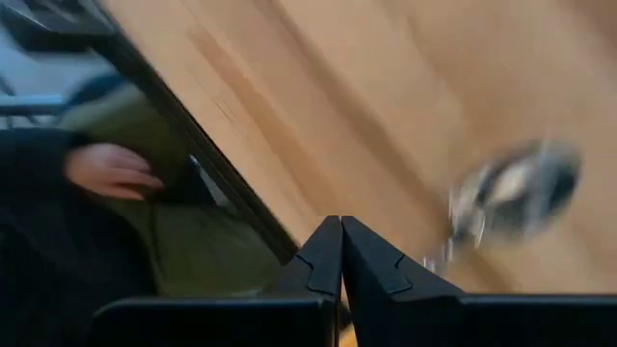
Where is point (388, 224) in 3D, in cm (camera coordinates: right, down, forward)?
(4.8, 3.2, 19.9)

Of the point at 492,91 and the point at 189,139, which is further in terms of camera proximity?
the point at 189,139

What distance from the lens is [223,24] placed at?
0.193m

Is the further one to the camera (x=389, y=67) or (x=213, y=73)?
(x=213, y=73)

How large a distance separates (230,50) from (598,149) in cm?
20.4

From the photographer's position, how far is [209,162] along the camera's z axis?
0.768 feet

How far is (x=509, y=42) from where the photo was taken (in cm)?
14.5

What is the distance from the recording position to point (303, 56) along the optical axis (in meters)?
0.182

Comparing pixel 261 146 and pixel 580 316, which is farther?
pixel 261 146

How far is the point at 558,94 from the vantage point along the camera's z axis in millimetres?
145

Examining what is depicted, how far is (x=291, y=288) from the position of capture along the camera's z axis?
60 mm

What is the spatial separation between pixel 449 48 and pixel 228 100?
137 mm

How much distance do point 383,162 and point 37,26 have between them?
236 mm

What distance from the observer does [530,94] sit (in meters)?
0.149

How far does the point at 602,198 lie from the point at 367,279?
15.3cm

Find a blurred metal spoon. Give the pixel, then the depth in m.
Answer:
(517, 193), 0.166 m

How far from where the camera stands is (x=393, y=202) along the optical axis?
19.2 cm

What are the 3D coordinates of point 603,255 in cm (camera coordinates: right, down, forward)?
(15.0, 4.2, 16.1)
